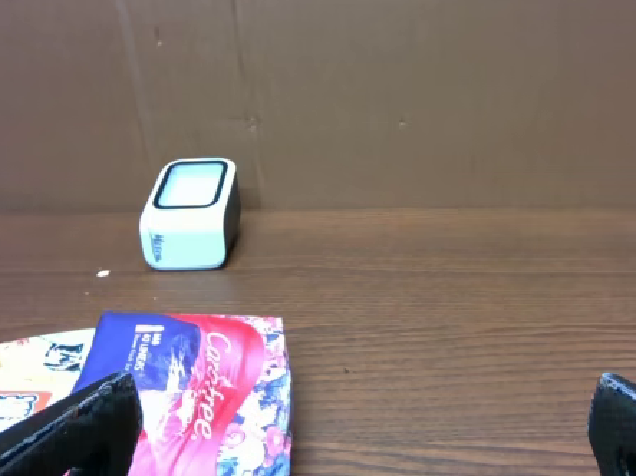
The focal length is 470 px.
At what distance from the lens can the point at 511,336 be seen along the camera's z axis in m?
0.381

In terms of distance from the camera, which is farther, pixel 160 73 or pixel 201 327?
pixel 160 73

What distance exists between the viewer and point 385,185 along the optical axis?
0.628m

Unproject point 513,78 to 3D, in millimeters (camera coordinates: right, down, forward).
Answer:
(238, -195, 541)

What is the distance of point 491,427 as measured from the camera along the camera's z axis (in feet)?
0.989

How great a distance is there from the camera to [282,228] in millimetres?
604

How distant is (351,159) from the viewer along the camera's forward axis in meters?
0.619

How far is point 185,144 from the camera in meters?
0.641

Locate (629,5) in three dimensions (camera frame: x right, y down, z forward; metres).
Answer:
(0.353, -0.265, 0.486)

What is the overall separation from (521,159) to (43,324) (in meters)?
0.565

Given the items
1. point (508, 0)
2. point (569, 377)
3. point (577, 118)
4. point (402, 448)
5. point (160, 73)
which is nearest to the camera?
point (402, 448)

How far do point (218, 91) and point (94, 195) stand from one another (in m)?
0.251

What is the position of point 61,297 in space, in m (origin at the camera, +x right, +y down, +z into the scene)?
(-0.256, 0.060, 0.493)

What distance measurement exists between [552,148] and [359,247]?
28.5cm

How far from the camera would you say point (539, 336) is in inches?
14.87

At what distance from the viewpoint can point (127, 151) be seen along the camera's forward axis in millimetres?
658

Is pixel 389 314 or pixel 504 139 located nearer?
pixel 389 314

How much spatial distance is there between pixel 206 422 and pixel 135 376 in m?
0.052

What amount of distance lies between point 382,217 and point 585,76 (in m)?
0.302

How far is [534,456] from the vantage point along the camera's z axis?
0.280 m

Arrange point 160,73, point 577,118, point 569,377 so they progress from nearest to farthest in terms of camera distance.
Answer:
point 569,377 → point 577,118 → point 160,73

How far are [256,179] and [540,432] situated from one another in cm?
47.2

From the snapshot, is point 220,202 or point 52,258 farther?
point 52,258
